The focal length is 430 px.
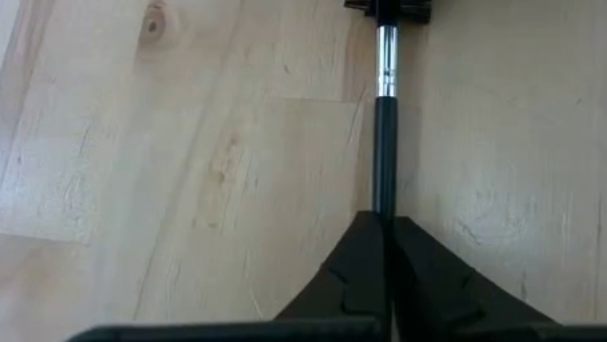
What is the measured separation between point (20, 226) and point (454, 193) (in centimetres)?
12.1

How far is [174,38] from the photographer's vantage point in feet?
0.431

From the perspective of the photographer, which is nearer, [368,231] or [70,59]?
[368,231]

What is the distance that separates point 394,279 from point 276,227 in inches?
1.51

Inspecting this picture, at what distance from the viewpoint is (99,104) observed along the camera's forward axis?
133 mm

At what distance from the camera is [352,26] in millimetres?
120

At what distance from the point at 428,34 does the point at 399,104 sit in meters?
0.022

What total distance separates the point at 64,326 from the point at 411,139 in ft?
0.345

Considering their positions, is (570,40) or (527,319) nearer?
(527,319)

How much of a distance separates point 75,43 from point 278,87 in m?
0.066

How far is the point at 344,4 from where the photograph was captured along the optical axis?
120mm

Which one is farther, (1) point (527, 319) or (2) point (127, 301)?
(2) point (127, 301)

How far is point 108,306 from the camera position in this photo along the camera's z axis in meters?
0.122

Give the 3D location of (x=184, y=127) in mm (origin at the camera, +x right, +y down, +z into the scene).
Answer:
(-33, -12, 126)

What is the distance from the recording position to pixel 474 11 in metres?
0.114

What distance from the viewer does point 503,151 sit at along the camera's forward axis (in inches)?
4.18

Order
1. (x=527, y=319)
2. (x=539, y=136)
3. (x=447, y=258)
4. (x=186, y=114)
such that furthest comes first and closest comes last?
(x=186, y=114) → (x=539, y=136) → (x=447, y=258) → (x=527, y=319)

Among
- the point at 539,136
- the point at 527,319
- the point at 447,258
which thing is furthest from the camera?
the point at 539,136

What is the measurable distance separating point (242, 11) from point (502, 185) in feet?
0.289

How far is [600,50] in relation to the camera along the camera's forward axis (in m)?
0.105

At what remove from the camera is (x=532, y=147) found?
0.105 meters

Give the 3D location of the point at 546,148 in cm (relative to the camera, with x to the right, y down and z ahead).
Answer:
(6.2, -0.6, 10.4)

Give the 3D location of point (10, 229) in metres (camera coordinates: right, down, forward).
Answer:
(-0.083, 0.016, 0.132)
